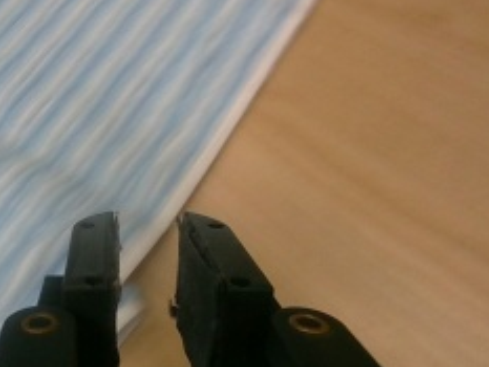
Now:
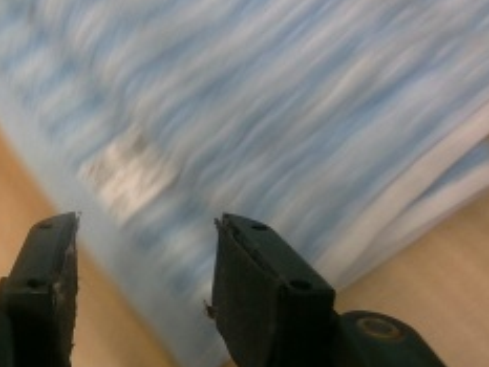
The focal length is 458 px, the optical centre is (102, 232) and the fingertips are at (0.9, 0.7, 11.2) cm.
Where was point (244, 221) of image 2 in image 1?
[202, 219]
